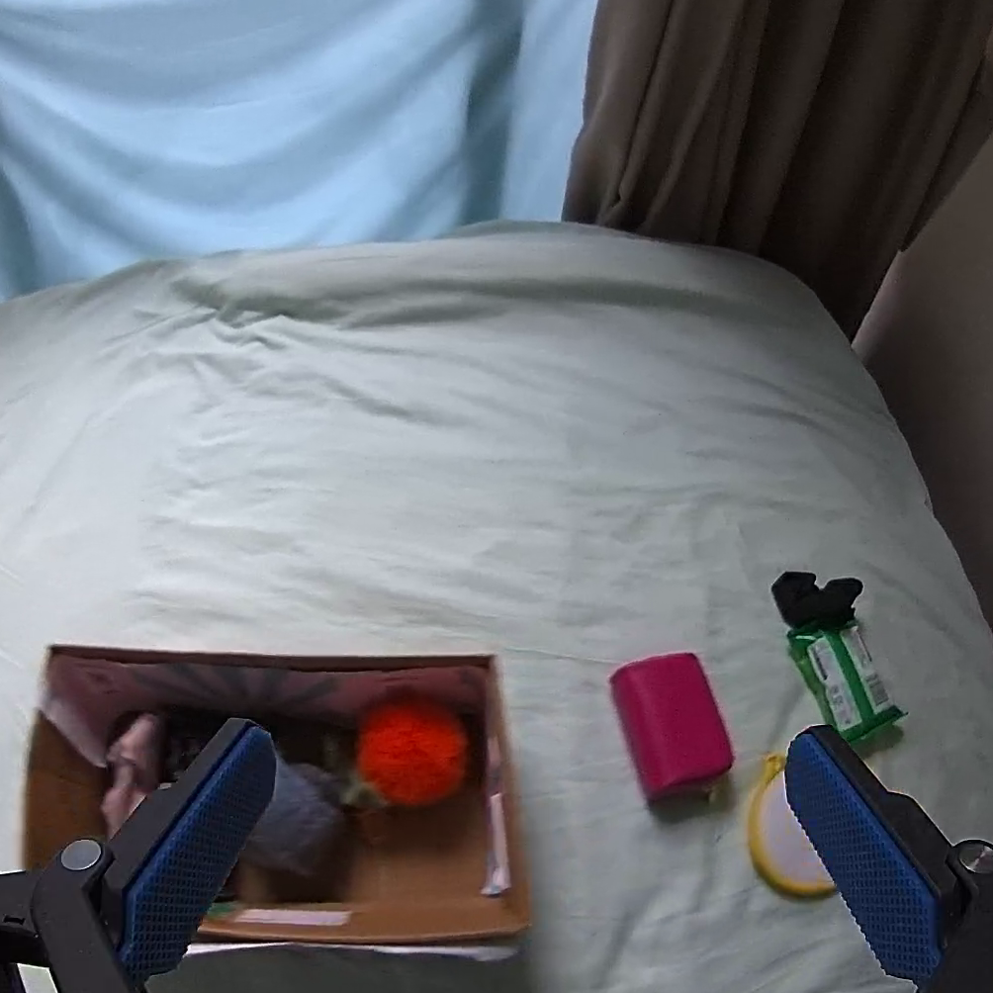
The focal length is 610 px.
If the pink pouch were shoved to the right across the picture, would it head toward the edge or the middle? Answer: The edge
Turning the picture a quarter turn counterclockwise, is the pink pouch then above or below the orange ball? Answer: Above
